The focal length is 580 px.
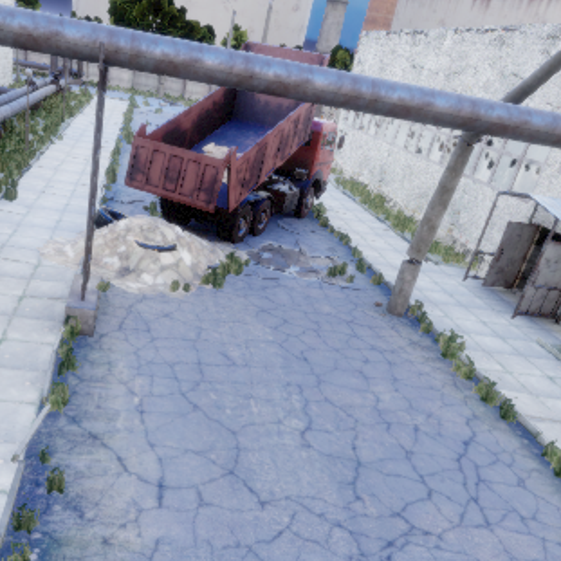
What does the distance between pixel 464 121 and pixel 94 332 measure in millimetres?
7825

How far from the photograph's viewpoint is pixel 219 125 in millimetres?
21049

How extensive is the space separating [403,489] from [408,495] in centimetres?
12

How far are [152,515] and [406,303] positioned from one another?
10.3m

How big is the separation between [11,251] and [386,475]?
10.5 metres

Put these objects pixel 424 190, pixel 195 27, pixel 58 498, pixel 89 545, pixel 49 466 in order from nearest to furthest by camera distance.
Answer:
pixel 89 545
pixel 58 498
pixel 49 466
pixel 424 190
pixel 195 27

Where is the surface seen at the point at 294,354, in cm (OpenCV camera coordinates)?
(24, 160, 1220)

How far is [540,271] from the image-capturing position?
1786 cm

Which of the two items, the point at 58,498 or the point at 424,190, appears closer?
the point at 58,498

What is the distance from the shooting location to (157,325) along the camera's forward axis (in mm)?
11985

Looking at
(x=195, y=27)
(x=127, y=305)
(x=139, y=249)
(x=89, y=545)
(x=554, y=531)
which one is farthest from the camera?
(x=195, y=27)

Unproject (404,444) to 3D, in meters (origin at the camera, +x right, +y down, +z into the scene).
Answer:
(2.05, 2.82, 9.90)

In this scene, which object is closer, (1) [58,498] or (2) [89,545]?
(2) [89,545]

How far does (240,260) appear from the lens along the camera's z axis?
54.0ft

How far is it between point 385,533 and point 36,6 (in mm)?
70589

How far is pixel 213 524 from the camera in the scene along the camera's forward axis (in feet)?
23.0

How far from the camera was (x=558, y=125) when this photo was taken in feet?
37.7

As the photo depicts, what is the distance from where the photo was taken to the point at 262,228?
20.2 meters

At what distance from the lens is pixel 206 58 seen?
973 centimetres

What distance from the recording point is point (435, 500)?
8640mm

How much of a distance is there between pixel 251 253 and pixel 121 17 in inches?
2205

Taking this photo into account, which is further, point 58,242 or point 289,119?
point 289,119

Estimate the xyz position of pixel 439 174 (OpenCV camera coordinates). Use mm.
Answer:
(6490, -4333, 26250)
